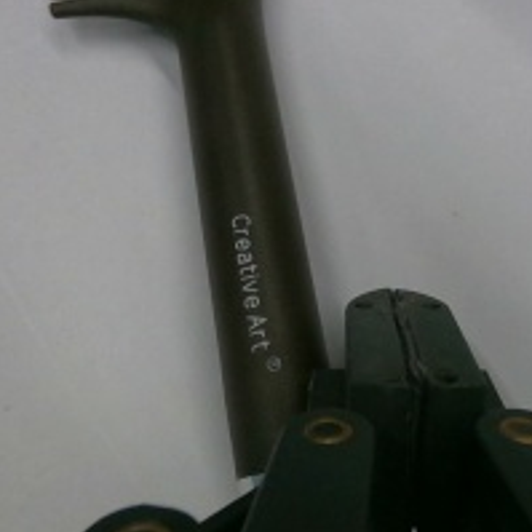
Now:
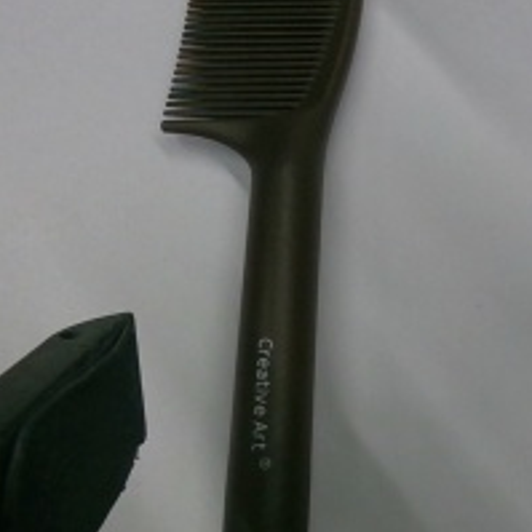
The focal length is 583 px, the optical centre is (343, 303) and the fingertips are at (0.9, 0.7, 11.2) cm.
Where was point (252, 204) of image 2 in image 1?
[186, 81]
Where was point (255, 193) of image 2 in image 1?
[186, 66]
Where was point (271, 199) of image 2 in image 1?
[209, 58]
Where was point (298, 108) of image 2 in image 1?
out of view
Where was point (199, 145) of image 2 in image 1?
[101, 31]
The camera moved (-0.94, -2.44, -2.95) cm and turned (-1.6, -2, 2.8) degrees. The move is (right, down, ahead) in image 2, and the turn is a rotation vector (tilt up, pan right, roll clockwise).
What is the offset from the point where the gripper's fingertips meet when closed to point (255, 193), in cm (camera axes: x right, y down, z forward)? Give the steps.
Same point in image 1: (186, 66)
Lens distortion: small
Without the rotation = (186, 66) rotated by (1.6, 2, -2.8) degrees = (194, 57)
Disparity in y = 57 - 193 = -136 px
Pixels from centre = 57 - 303 = -246 px
Depth = (focal length * move down - pixels from centre * move ahead) / disparity = (583 * (-2.44) - (-246) * (-2.95)) / (-136) = (-1422.52 - 725.7) / (-136) = -2148.22 / (-136) = 15.8 cm
Right of the camera = (x - centre x) * depth / focal length = (255 - 343) * 15.8 / 583 = -2.4 cm
Down from the camera = (y - centre y) * depth / focal length = (193 - 303) * 15.8 / 583 = -3.0 cm
From the fingertips = (right, down, depth) - fingertips = (-2.4, -3.0, 15.8) - (0.9, 0.7, 11.2) = (-3.3, -3.7, 4.6) cm
If I closed now, would that point be between the fingertips? no
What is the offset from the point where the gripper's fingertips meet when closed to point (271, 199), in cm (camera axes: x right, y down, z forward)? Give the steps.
Same point in image 1: (209, 58)
Lens distortion: small
Without the rotation = (209, 58) rotated by (1.6, 2, -2.8) degrees = (217, 47)
Disparity in y = 47 - 199 = -152 px
Pixels from centre = 47 - 303 = -256 px
Depth = (focal length * move down - pixels from centre * move ahead) / disparity = (583 * (-2.44) - (-256) * (-2.95)) / (-152) = (-1422.52 - 755.2) / (-152) = -2177.72 / (-152) = 14.3 cm
Right of the camera = (x - centre x) * depth / focal length = (271 - 343) * 14.3 / 583 = -1.8 cm
Down from the camera = (y - centre y) * depth / focal length = (199 - 303) * 14.3 / 583 = -2.6 cm
From the fingertips = (right, down, depth) - fingertips = (-1.8, -2.6, 14.3) - (0.9, 0.7, 11.2) = (-2.7, -3.3, 3.1) cm
If I closed now, would that point be between the fingertips? no
